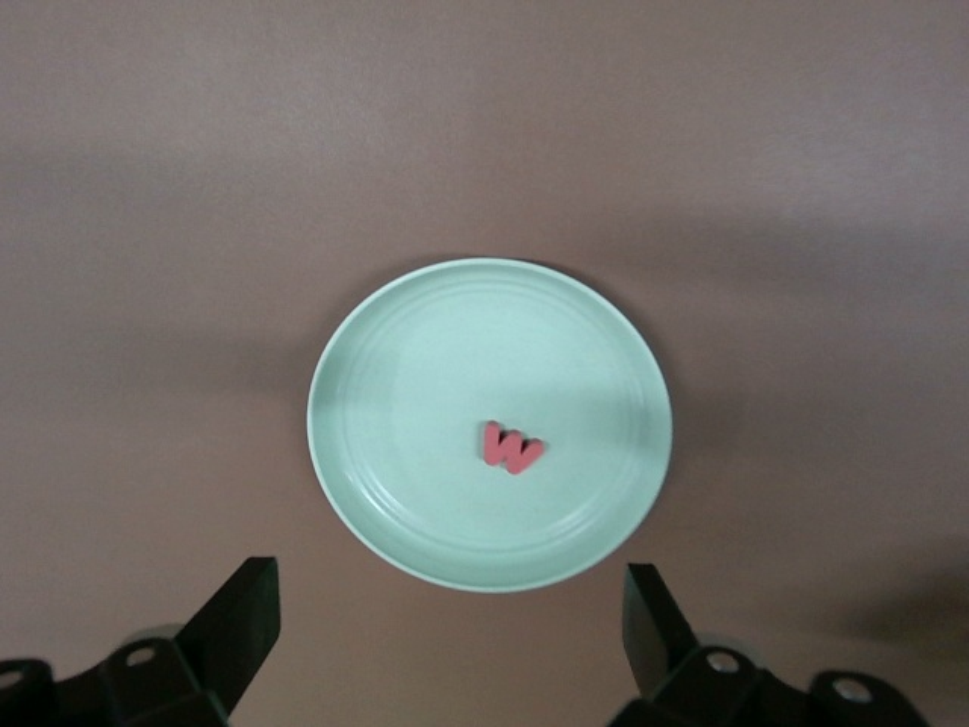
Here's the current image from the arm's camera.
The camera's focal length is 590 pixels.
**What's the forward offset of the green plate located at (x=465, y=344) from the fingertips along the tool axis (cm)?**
17.0 cm

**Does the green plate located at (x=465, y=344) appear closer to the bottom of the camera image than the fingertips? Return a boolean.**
false

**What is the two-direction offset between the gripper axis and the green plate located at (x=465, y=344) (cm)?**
left 0.3 cm, up 6.2 cm

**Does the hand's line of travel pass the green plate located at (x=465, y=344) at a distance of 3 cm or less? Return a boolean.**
false

